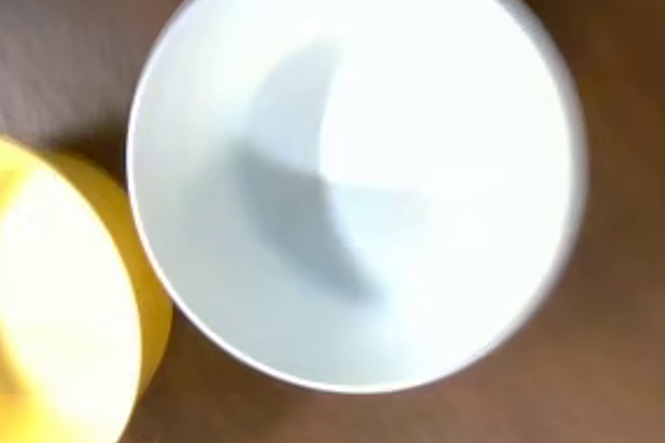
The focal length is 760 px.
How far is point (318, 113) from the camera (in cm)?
24.1
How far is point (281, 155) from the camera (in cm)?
24.3
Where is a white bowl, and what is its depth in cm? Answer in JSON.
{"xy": [360, 136], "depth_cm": 24.1}
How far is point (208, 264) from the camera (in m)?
0.221
